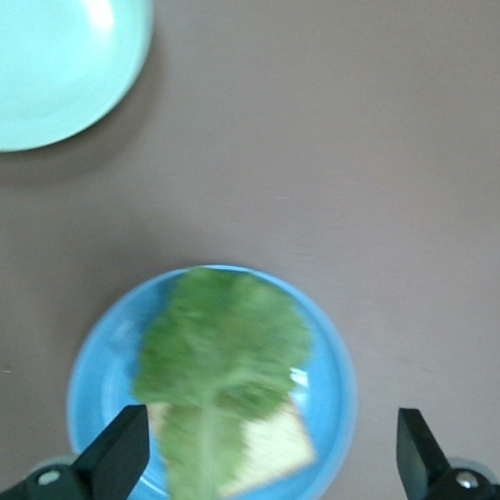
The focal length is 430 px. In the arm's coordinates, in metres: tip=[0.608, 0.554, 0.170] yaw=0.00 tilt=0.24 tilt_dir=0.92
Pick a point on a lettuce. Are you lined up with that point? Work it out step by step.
Lettuce: at (222, 347)
Spot straight below the gripper: (258, 363)
Error right in the picture: about -0.025 m
Error up in the picture: about 0.013 m
Picture right, in the arm's axes = (cos(yaw), sin(yaw)) = (cos(0.00), sin(0.00)) = (1.000, 0.000)
Picture up, in the arm's axes = (-sin(yaw), cos(yaw)) = (0.000, 1.000)
Move = error right * picture right + error up * picture up = -0.025 * (1.000, 0.000) + 0.013 * (0.000, 1.000) = (-0.025, 0.013) m
Goal = tip + move = (0.608, 0.554) + (-0.025, 0.013) = (0.583, 0.567) m
Distance to move = sqrt((-0.025)^2 + 0.013^2) = 0.028 m
Lined up (within 0.02 m)? 0.028 >= 0.02, so no
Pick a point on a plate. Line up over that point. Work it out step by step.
Plate: at (103, 374)
Spot straight below the gripper: (258, 363)
Error right in the picture: about -0.109 m
Error up in the picture: about -0.006 m
Picture right, in the arm's axes = (cos(yaw), sin(yaw)) = (cos(0.00), sin(0.00)) = (1.000, 0.000)
Picture up, in the arm's axes = (-sin(yaw), cos(yaw)) = (0.000, 1.000)
Move = error right * picture right + error up * picture up = -0.109 * (1.000, 0.000) + (-0.006) * (0.000, 1.000) = (-0.109, -0.006) m
Goal = tip + move = (0.608, 0.554) + (-0.109, -0.006) = (0.499, 0.548) m
Distance to move = sqrt((-0.109)^2 + (-0.006)^2) = 0.109 m
Lined up to begin with (within 0.02 m)? 0.109 >= 0.02, so no
